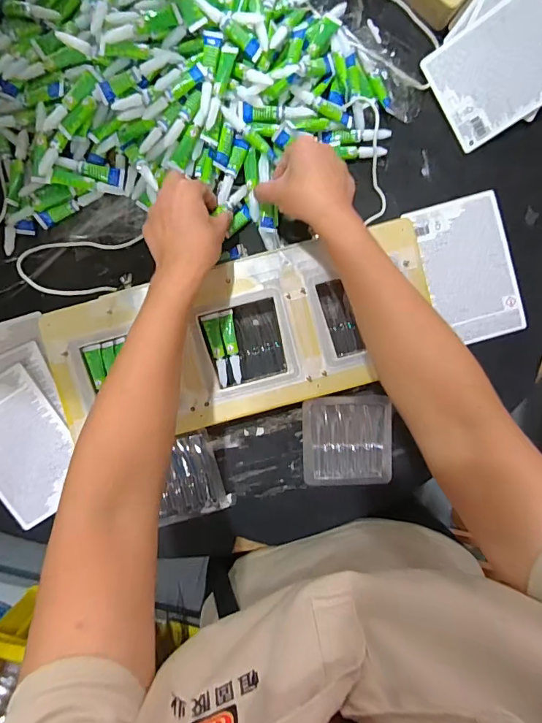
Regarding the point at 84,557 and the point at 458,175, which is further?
the point at 458,175

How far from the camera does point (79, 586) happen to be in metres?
0.262

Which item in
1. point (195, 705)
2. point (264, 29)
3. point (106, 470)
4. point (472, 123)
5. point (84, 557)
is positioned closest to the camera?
point (195, 705)

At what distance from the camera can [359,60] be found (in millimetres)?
472

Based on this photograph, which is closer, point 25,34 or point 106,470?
point 106,470

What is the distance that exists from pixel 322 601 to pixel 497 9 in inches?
23.94

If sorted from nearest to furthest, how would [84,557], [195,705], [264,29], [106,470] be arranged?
[195,705] → [84,557] → [106,470] → [264,29]

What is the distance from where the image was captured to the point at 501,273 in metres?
0.502

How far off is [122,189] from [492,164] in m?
0.435

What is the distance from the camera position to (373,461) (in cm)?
49.5

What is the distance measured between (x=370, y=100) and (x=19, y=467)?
58.5 cm

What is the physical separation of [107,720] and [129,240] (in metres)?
0.436

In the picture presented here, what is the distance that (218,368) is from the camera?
0.471 meters

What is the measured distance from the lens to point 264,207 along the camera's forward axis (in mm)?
463

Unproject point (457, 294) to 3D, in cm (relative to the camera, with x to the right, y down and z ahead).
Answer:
(22.8, -8.2, 51.0)

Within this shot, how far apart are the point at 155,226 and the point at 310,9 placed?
31.7 centimetres

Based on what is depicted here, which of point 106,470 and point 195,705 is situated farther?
point 106,470

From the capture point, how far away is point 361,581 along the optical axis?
11.76 inches

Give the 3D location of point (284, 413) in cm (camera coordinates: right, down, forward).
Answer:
(1.6, 6.4, 50.9)

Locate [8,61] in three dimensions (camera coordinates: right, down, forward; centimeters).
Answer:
(-28.2, -32.2, 44.9)

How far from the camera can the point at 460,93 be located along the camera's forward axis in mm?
479

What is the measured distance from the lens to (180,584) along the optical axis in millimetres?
582

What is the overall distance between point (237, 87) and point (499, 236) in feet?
1.128
